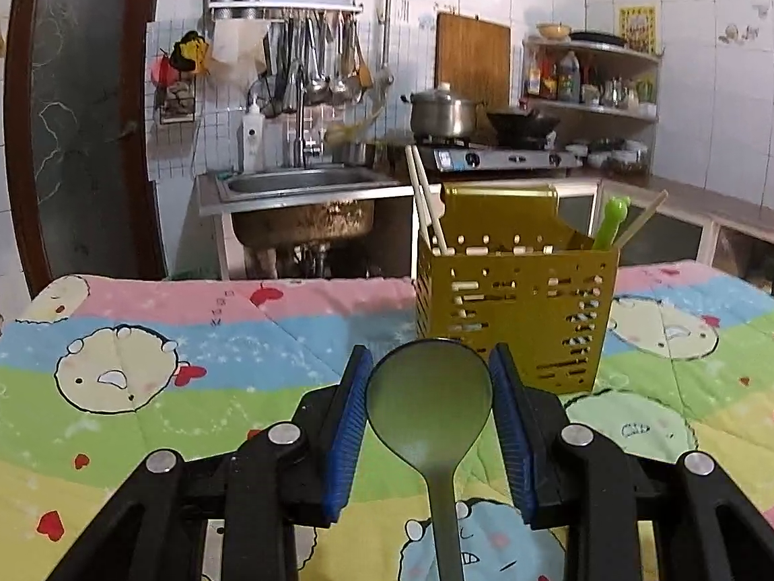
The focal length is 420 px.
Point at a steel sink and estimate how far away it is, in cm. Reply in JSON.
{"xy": [301, 190], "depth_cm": 105.7}
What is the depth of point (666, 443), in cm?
26.0
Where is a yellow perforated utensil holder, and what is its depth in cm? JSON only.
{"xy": [517, 297], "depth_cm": 29.4}
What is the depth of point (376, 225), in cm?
142.1
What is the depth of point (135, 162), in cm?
121.2
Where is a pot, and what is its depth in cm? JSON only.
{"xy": [443, 112], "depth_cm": 138.5}
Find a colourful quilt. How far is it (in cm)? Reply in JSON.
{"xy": [126, 365], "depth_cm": 30.4}
